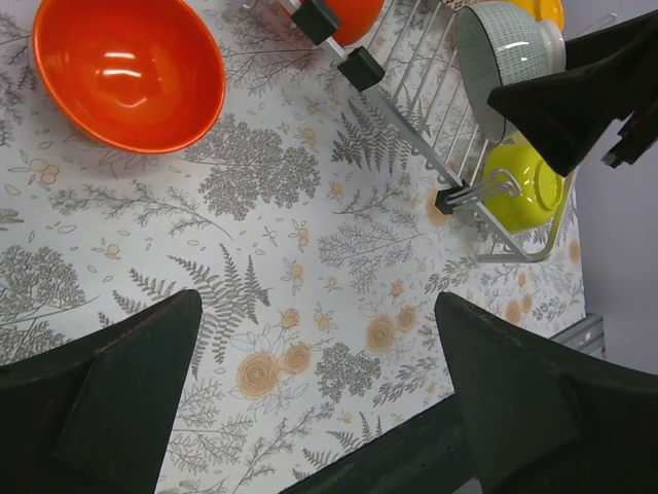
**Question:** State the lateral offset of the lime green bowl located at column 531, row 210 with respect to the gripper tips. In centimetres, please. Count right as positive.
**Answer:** 23.4

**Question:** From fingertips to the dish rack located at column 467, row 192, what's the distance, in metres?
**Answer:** 0.310

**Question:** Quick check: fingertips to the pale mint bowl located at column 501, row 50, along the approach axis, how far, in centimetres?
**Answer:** 19.7

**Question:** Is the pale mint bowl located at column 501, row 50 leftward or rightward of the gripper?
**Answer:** right

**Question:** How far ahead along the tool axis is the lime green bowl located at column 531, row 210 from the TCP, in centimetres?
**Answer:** 24.0

